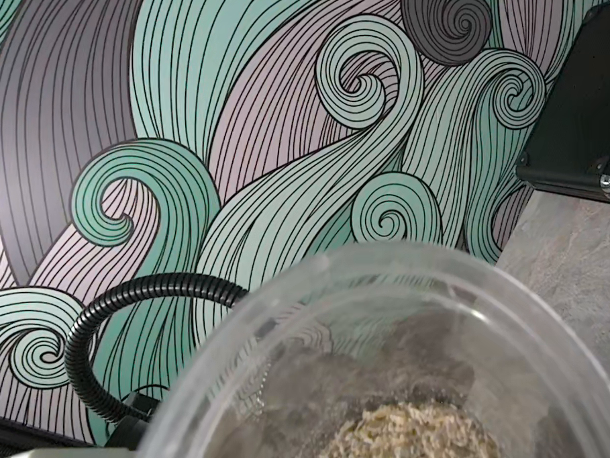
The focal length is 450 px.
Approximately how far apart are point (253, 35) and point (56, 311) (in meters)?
0.45

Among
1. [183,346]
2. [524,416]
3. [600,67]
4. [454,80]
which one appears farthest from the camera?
[183,346]

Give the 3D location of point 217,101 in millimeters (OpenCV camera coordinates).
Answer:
(-119, -173, 663)

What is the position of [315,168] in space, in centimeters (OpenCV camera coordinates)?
(2.3, -8.9, 70.1)

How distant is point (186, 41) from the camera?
2.096 ft

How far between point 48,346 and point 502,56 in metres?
0.80

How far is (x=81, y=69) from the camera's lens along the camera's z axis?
25.11 inches

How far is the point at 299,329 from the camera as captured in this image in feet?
0.28

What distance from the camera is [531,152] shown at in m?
0.65

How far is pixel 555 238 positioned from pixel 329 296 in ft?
2.06

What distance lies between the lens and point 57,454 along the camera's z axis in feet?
0.49

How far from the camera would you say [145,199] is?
686 millimetres

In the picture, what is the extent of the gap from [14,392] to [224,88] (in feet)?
1.61

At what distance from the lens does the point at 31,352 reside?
28.57 inches

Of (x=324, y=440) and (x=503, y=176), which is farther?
(x=503, y=176)

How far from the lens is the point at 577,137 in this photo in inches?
22.31

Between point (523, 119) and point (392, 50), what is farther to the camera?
point (523, 119)

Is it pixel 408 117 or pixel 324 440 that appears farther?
pixel 408 117

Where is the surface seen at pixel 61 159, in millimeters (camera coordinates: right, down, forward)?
(-315, -91, 663)

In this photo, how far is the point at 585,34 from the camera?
64.0 cm

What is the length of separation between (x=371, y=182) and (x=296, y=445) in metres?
0.65

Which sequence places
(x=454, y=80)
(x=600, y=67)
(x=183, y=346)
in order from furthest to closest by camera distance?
(x=183, y=346), (x=454, y=80), (x=600, y=67)

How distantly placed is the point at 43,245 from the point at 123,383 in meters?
0.21
